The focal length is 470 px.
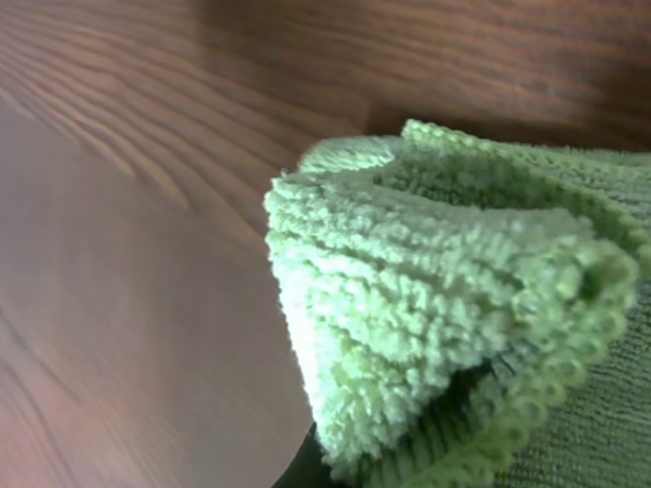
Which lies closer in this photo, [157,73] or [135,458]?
[157,73]

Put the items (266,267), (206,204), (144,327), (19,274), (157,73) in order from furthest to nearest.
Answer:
(19,274) > (144,327) > (157,73) > (206,204) > (266,267)

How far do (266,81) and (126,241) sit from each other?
151 millimetres

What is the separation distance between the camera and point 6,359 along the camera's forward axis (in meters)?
0.466

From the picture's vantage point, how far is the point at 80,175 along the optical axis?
0.343 m

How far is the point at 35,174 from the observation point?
1.298 ft

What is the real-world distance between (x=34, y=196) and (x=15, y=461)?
25.4cm

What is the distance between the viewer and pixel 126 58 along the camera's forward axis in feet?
0.964

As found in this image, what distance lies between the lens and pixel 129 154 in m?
0.297

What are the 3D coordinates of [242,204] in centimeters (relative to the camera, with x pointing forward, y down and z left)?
(23.0, -1.9, 3.9)

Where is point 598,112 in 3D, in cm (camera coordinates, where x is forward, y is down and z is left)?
(12.7, -3.8, -7.8)

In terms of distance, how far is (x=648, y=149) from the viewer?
11.9 centimetres

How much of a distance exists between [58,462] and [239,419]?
247mm

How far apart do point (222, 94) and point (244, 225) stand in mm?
66

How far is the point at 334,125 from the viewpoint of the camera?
191 millimetres

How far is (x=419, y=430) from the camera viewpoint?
65 millimetres

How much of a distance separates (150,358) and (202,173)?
12.3 centimetres

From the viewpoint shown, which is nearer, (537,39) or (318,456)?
(318,456)

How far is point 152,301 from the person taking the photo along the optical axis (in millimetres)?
289

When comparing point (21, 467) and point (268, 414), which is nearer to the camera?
point (268, 414)

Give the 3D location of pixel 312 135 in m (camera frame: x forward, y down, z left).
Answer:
(0.199, -0.046, 0.005)

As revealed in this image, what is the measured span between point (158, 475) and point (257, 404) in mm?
114

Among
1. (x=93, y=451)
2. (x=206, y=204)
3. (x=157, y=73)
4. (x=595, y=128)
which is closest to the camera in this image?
(x=595, y=128)
